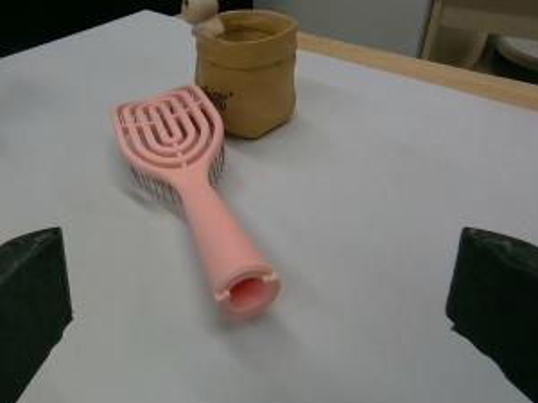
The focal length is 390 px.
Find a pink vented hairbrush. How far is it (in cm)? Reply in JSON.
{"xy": [167, 124], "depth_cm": 28.0}
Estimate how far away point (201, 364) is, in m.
0.18
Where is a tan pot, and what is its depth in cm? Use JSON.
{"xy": [246, 58], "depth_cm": 26.8}
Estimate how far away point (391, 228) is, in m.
0.23
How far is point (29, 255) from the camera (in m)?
0.07
